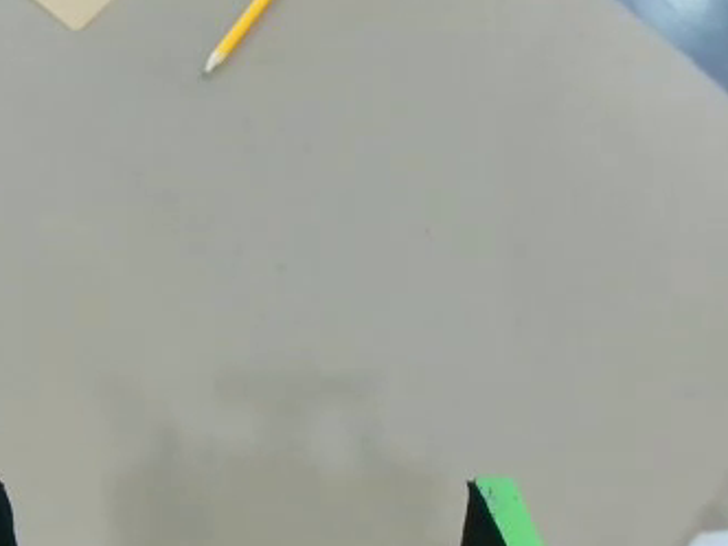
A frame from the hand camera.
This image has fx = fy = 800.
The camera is 41.6 centimeters above the tabletop.
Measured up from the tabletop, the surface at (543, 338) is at 0.0 centimeters.
